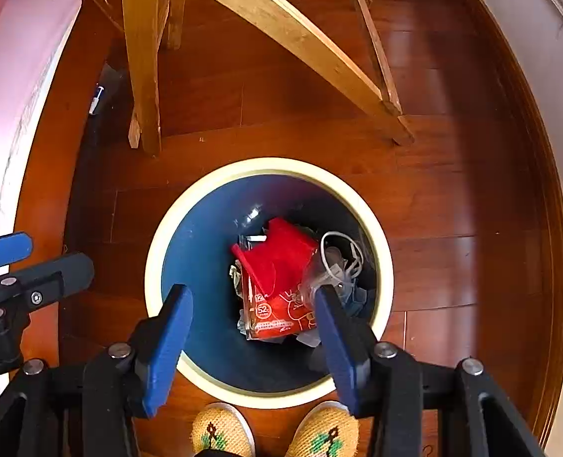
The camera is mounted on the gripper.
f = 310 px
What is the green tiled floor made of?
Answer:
The floor isn't green tile; it's reddish-brown wood.
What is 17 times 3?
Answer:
51
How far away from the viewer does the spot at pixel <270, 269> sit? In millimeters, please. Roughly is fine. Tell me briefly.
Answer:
399 mm.
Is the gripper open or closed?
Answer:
It's open.
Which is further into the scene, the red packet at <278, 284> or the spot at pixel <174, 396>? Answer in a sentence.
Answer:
It's the spot at pixel <174, 396>.
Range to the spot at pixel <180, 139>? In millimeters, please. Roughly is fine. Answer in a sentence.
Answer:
It's about 595 mm away.
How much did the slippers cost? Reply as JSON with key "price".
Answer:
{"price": "can't tell from the photo"}
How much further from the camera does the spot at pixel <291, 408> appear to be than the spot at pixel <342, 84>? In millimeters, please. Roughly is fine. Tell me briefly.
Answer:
Just about 121 mm.
